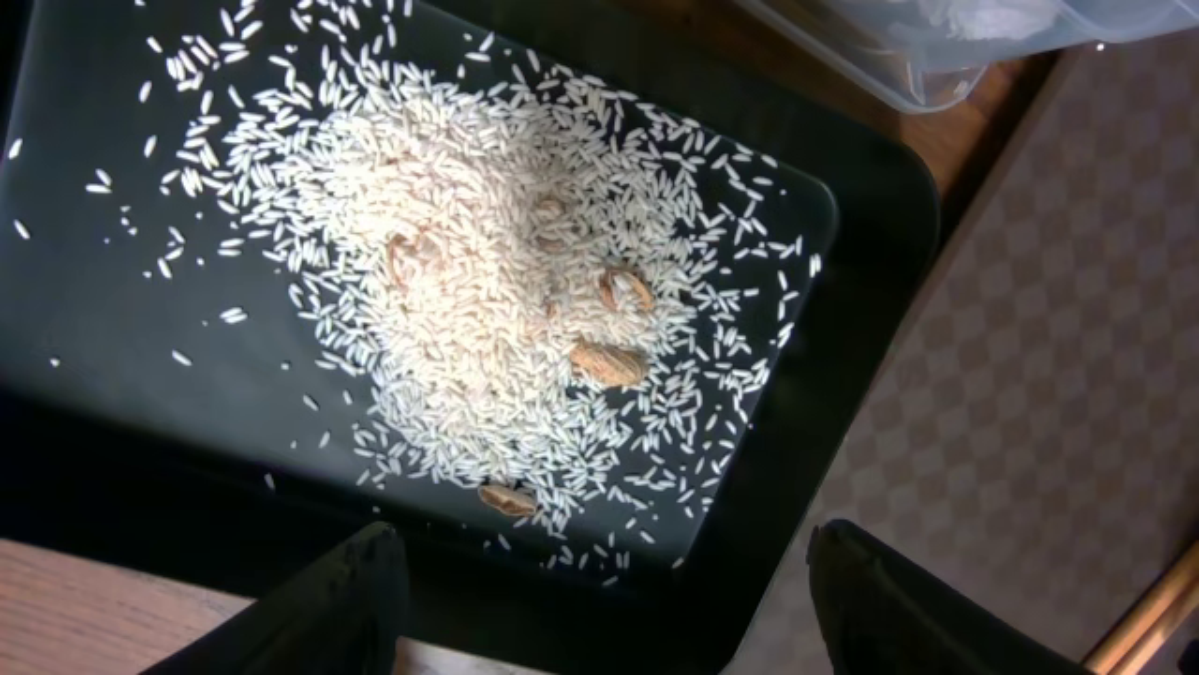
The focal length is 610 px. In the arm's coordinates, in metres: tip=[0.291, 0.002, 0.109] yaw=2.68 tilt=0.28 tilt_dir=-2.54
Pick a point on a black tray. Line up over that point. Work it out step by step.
Black tray: at (132, 499)
Spot straight below the gripper: (555, 369)
Gap right in the image: about -0.129 m
Gap up in the image: about -0.034 m
Image right, in the arm's axes = (cos(yaw), sin(yaw)) = (cos(2.68), sin(2.68)) = (-0.895, 0.445)
Image up, in the arm's axes = (-sin(yaw), cos(yaw)) = (-0.445, -0.895)
Move = gap right * image right + gap up * image up = -0.129 * (-0.895, 0.445) + (-0.034) * (-0.445, -0.895) = (0.131, -0.027) m
Target = tip + move = (0.291, 0.002) + (0.131, -0.027) = (0.422, -0.025) m
Distance to move = sqrt(0.131^2 + (-0.027)^2) = 0.134 m
Already lined up (within 0.02 m)? 0.134 >= 0.02, so no
